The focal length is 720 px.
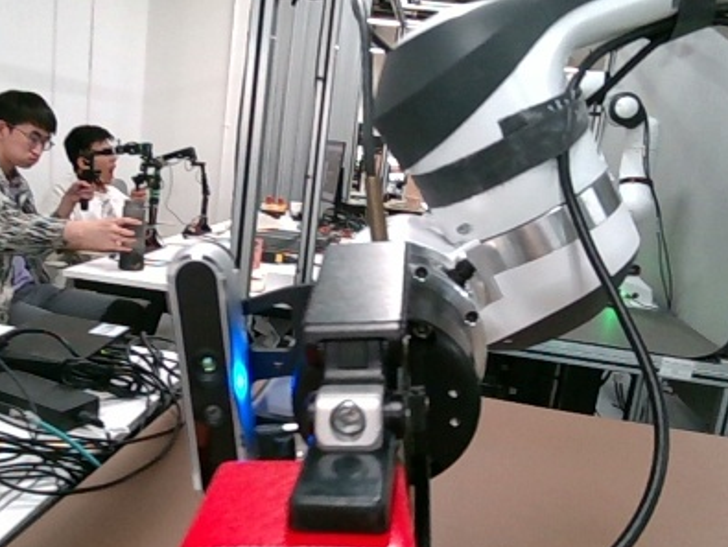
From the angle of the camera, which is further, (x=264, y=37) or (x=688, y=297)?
(x=688, y=297)

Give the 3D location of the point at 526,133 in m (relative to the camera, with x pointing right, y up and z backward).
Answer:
(0.092, 0.080, -0.418)

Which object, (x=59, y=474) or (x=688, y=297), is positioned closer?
(x=59, y=474)

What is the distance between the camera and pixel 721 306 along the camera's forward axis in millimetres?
2425

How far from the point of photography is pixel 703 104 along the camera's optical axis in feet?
8.329

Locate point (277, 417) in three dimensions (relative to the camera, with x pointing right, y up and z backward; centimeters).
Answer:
(-4.0, -6.7, -32.7)

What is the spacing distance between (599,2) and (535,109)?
0.268 feet

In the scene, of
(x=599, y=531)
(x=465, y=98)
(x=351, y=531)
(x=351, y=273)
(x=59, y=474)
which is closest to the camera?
(x=351, y=531)

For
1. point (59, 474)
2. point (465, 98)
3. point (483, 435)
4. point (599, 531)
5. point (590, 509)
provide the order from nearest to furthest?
point (465, 98)
point (59, 474)
point (599, 531)
point (590, 509)
point (483, 435)

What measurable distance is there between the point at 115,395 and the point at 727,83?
2.182 m

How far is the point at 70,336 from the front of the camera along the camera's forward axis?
4.097ft

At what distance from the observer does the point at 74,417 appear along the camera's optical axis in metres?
1.021

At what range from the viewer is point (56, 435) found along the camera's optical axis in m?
0.925

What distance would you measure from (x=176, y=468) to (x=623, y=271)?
0.702 meters

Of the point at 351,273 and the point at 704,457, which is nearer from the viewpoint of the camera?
the point at 351,273

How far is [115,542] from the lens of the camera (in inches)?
29.52

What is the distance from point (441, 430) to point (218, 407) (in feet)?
0.334

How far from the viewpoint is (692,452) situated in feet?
4.225

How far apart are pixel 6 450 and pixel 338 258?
80.5 centimetres

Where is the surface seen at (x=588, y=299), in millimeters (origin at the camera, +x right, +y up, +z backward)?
(132, -16, -433)

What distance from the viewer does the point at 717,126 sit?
8.065ft

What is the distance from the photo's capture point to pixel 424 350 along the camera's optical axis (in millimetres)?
312

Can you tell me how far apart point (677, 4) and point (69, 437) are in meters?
0.874
